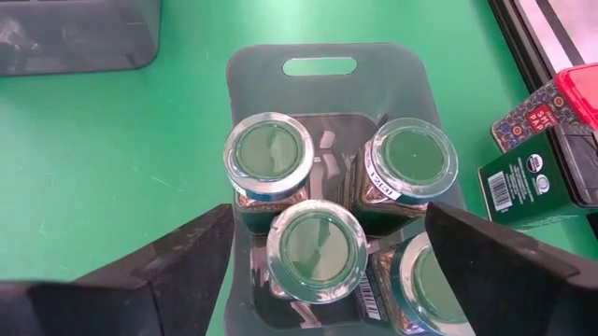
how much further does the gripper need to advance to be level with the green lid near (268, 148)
4.8 centimeters
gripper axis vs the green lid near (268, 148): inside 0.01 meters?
no
